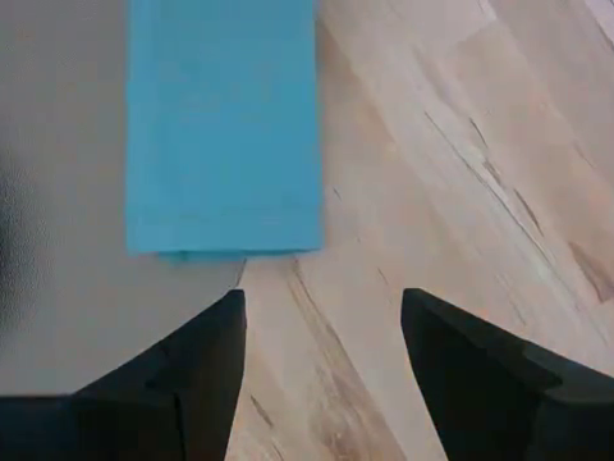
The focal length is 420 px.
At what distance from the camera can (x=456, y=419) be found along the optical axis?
0.081 metres

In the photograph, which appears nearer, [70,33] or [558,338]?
[558,338]

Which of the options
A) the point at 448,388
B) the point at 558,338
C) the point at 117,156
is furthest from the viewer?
the point at 117,156

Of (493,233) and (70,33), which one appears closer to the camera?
(493,233)

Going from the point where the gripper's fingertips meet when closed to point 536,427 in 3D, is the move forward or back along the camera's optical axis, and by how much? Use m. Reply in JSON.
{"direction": "back", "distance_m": 0.049}

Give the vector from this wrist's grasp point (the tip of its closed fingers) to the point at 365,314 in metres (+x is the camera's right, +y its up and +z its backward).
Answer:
(0.030, -0.031, -0.142)

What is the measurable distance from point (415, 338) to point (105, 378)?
68 millimetres

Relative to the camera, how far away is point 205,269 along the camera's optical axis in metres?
0.258

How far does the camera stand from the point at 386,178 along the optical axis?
0.830 ft

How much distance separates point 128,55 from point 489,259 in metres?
0.261

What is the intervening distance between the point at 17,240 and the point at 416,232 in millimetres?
262

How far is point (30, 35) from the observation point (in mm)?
272

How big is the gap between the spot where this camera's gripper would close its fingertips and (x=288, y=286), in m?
0.147

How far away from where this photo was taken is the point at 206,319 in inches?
3.31

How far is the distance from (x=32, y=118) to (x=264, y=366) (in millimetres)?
227

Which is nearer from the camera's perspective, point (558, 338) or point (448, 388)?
point (448, 388)

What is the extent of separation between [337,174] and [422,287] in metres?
0.085

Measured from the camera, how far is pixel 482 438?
7.3cm

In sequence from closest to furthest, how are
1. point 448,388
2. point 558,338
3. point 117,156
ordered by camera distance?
point 448,388, point 558,338, point 117,156

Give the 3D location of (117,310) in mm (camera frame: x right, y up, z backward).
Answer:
(-124, -52, -262)

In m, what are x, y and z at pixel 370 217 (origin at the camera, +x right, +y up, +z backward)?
(0.038, 0.008, -0.253)

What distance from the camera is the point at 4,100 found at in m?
0.272

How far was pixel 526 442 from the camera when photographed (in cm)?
6.2

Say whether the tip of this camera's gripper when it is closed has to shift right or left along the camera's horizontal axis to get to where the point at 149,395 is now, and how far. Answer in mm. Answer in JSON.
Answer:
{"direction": "left", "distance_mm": 26}

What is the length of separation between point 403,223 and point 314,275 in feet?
0.204

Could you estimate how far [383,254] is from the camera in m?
0.252

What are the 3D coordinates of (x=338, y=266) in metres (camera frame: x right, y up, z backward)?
(0.019, -0.022, -0.253)
